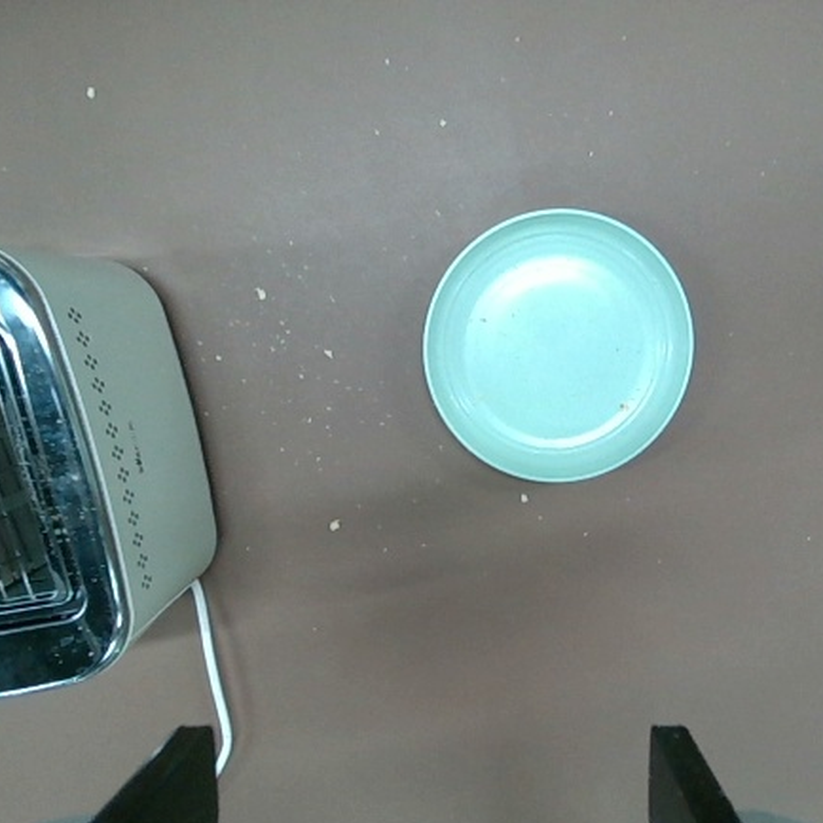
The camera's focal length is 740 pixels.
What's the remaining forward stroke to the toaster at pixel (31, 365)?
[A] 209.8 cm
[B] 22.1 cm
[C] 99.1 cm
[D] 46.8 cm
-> B
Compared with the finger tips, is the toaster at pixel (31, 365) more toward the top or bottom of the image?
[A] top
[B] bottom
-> A
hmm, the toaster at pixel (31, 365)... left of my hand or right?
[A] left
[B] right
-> A
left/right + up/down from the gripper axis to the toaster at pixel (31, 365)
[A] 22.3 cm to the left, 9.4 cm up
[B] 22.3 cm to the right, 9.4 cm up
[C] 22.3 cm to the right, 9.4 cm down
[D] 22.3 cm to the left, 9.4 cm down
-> A
